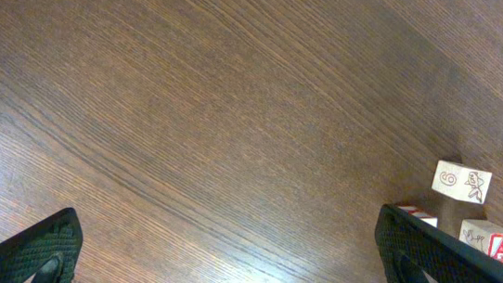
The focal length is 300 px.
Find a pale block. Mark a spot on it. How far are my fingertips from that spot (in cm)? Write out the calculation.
Where the fingertips would meet: pixel (228, 223), depth ≈ 9.5 cm
Pale block: pixel (462, 182), depth ≈ 27.1 cm
Ahead = object depth - fingertip depth = 27.1 - 9.5 = 17.6 cm
Right of the fingertips ≈ 21.1 cm
Down from the fingertips ≈ 2.6 cm
Total distance = √(ahead² + right² + down²) = √(17.6² + 21.1² + 2.6²) = 27.6 cm
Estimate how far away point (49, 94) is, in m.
0.248
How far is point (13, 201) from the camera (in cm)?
25.3
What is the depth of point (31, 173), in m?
0.252
